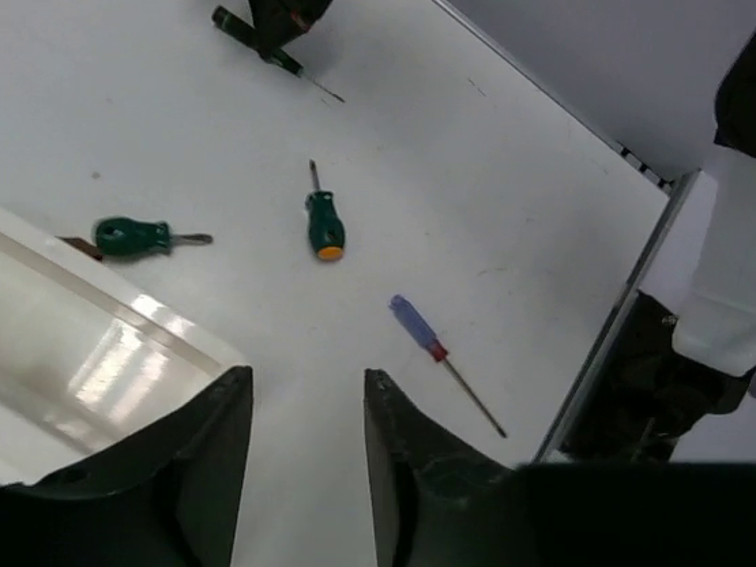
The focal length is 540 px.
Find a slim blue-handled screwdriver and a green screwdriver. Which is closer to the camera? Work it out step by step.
Slim blue-handled screwdriver: at (407, 315), depth ≈ 50.3 cm
Green screwdriver: at (120, 236), depth ≈ 43.4 cm
Compare the depths: 43.4 < 50.3
Closer: green screwdriver
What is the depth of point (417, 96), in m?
0.558
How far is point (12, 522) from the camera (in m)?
0.045
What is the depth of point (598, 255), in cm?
57.5
